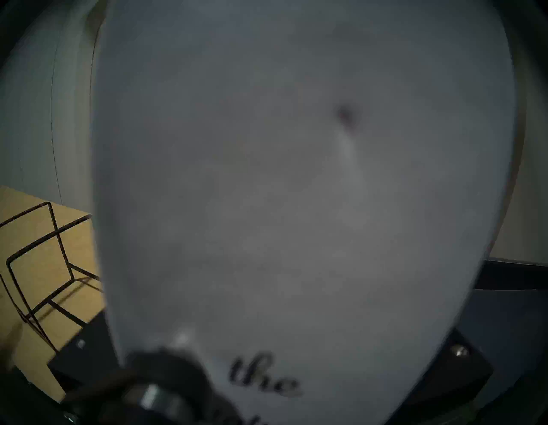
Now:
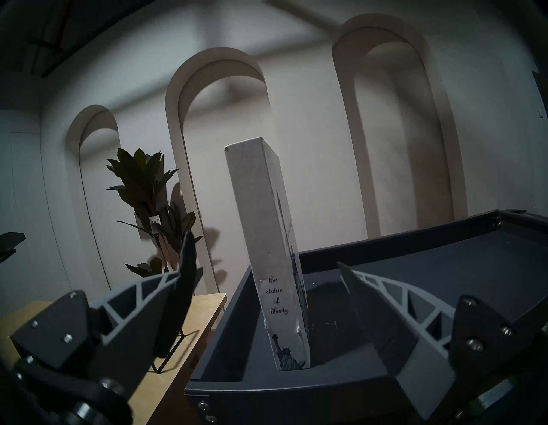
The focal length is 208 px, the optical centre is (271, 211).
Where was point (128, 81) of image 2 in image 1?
out of view
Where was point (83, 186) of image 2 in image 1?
[91, 67]
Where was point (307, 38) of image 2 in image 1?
out of view
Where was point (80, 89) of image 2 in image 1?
out of view
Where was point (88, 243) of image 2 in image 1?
[82, 129]
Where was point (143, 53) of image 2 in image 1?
out of view
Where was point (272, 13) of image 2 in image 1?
out of view
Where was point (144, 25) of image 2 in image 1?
out of view
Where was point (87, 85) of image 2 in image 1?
out of view
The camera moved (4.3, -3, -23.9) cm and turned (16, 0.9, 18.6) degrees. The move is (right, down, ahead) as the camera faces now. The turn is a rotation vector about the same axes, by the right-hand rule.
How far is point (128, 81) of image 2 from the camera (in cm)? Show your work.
Match in image 1: out of view, so can't triangulate
Estimated depth ~ 153.6 cm
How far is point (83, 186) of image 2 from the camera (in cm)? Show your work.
Match in image 1: (91, 67)
Lens distortion: too large to triangulate
Estimated depth ~ 192.2 cm
